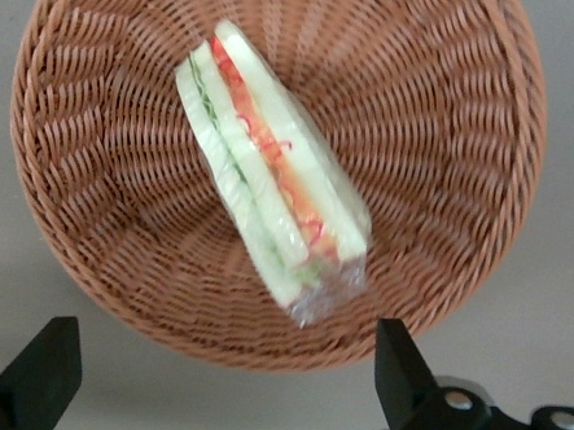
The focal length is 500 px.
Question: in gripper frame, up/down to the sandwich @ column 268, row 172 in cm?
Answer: up 3.6

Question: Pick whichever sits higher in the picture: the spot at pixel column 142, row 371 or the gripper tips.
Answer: the gripper tips

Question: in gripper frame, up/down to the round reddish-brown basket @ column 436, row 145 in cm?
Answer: up 3.9

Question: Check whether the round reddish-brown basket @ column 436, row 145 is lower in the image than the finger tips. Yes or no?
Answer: no

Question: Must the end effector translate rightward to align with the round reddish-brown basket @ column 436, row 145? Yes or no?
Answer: yes

